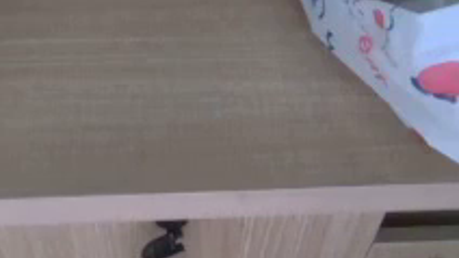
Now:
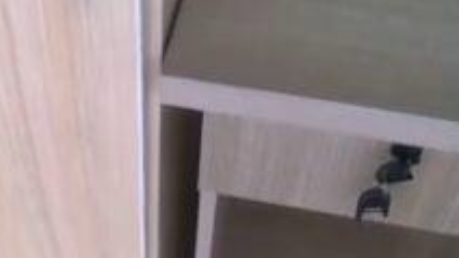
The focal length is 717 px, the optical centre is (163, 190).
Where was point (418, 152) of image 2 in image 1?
[182, 225]
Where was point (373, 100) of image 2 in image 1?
[113, 184]
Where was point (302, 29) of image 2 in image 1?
[31, 113]
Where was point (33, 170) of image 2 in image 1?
out of view
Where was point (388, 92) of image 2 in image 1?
[129, 170]
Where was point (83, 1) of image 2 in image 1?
out of view
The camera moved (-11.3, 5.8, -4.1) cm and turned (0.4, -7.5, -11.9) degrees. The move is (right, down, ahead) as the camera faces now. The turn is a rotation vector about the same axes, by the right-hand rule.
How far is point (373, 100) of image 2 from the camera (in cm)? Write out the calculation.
Same point in image 1: (113, 184)
Lens distortion: small
With the camera's turn undone = (113, 184) rotated by (-0.4, 7.5, 11.9) degrees = (208, 189)
Disparity in x = 208 - 373 = -165 px
Pixels from centre = 208 - 163 = 45 px
Depth = (focal length × move right - pixels from centre × move ahead) / disparity = (717 × (-11.3) - 45 × (-4.1)) / (-165) = (-8102.1 - (-184.5)) / (-165) = -7917.6 / (-165) = 48.0 cm
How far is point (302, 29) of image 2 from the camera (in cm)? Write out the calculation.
Same point in image 1: (31, 113)
Lens distortion: small
With the camera's turn undone = (31, 113) rotated by (-0.4, 7.5, 11.9) degrees = (144, 104)
Disparity in x = 144 - 302 = -158 px
Pixels from centre = 144 - 163 = -19 px
Depth = (focal length × move right - pixels from centre × move ahead) / disparity = (717 × (-11.3) - (-19) × (-4.1)) / (-158) = (-8102.1 - 77.9) / (-158) = -8180 / (-158) = 51.8 cm
